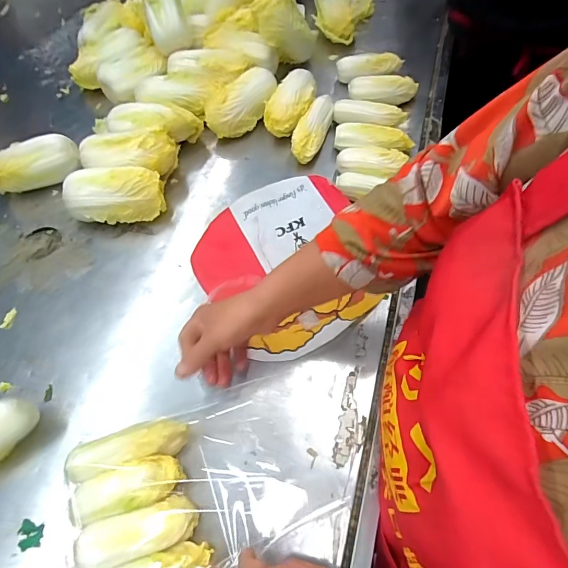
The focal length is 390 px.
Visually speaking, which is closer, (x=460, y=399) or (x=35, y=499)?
(x=460, y=399)

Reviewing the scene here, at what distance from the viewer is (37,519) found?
16.94 inches

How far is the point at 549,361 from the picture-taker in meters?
0.18

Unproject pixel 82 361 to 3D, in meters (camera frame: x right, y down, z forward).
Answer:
(-0.260, 0.099, 0.505)

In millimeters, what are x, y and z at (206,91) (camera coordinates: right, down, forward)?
(-131, -325, 660)

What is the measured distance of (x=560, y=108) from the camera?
0.22 meters

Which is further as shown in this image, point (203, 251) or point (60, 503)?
point (203, 251)

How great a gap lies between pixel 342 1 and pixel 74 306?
71.3 centimetres

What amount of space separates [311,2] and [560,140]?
2.686ft

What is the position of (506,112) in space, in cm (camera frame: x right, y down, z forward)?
(15.7, -12.1, 27.7)

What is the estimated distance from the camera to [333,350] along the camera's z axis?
19.51 inches

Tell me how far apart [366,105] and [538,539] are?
628 millimetres

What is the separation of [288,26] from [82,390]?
2.098 ft

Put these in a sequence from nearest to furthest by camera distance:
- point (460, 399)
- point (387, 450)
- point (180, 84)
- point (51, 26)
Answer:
point (460, 399), point (387, 450), point (180, 84), point (51, 26)

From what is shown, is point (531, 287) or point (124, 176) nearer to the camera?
point (531, 287)

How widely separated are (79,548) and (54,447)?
0.13 meters

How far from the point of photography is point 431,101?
2.206 ft

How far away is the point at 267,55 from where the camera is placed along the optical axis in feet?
2.26

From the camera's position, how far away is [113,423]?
468 millimetres

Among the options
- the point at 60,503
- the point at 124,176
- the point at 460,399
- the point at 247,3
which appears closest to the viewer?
the point at 460,399

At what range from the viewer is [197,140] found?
0.68 meters

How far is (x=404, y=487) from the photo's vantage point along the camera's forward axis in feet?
1.02

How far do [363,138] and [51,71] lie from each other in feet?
2.08
